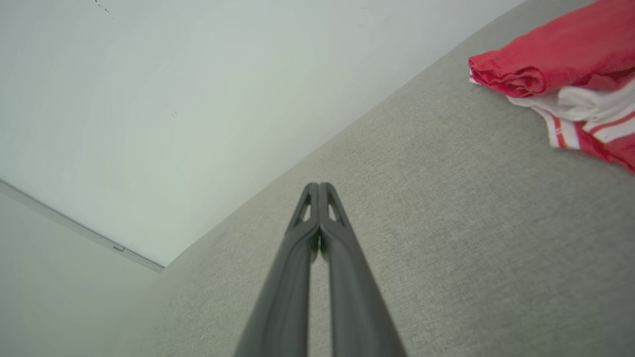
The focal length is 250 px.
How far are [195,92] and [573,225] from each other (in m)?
0.715

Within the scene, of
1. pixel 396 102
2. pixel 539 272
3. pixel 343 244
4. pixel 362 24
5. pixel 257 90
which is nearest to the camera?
pixel 343 244

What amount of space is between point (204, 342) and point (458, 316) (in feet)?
0.966

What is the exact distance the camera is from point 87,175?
77.8 centimetres

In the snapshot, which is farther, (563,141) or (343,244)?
(563,141)

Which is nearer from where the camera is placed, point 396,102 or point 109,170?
point 396,102

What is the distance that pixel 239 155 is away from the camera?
72.6 centimetres

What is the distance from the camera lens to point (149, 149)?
0.719 m

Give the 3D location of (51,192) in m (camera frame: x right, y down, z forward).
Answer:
(-0.940, 0.065, 0.822)

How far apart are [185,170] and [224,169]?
127 millimetres

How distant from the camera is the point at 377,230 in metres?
0.227

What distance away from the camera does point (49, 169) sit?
0.767m

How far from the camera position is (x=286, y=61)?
0.580 m

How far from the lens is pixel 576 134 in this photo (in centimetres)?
15.6

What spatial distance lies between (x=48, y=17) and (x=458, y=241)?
3.018ft

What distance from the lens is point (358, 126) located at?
1.377ft

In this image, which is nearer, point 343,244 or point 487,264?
point 343,244

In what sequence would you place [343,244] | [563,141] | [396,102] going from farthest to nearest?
[396,102] → [563,141] → [343,244]

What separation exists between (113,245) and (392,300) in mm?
1190

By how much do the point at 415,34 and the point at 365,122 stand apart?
301mm

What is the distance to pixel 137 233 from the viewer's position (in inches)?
37.04

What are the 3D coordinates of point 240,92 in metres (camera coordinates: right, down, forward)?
(-0.192, -0.210, 0.622)

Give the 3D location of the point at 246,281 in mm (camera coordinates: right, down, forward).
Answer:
(-91, 141, 317)
